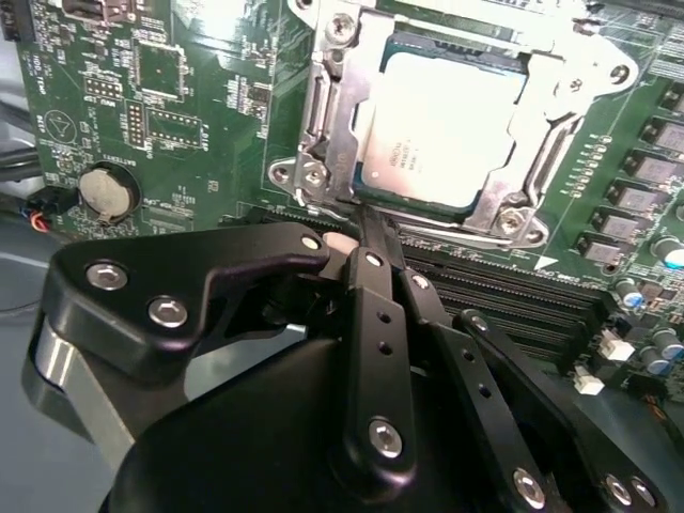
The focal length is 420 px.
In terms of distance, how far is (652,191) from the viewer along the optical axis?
13.5cm

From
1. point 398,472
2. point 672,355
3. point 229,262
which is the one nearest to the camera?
point 398,472

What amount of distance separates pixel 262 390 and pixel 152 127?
0.12 meters

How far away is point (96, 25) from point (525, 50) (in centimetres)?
13.4

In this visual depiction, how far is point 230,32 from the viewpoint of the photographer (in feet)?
0.43

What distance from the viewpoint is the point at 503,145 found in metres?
0.13

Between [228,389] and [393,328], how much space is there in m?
0.04

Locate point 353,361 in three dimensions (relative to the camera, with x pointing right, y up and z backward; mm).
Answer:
(2, -19, -75)

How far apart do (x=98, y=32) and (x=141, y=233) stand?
0.08m

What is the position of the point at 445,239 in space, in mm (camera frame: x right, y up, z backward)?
(39, 5, -159)

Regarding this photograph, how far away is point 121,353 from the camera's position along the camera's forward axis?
6.6cm

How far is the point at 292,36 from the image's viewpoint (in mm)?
131

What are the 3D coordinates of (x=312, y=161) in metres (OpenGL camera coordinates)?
(-0.010, 0.032, -0.145)

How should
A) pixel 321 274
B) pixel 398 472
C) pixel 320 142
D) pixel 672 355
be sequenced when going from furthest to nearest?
pixel 672 355 → pixel 320 142 → pixel 321 274 → pixel 398 472

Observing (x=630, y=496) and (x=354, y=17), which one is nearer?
(x=630, y=496)

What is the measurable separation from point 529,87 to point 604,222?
55mm

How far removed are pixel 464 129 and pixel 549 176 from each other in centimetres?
3.3

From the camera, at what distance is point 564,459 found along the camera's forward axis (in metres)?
0.09

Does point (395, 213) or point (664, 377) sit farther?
point (664, 377)

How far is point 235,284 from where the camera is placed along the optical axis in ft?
0.30

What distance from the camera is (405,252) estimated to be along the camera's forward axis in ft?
0.54

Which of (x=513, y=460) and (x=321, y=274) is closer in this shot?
(x=513, y=460)

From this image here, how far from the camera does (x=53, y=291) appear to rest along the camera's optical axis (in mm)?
66
